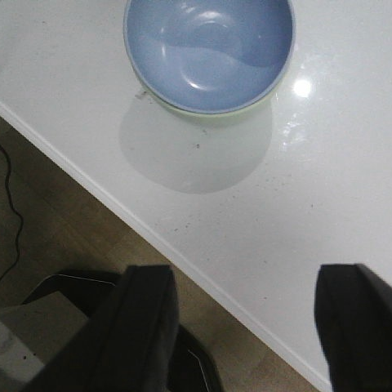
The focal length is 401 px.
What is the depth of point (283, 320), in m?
0.324
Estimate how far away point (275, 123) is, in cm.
37.9
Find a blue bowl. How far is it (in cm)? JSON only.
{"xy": [208, 51], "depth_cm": 39.6}
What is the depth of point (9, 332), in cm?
65.6
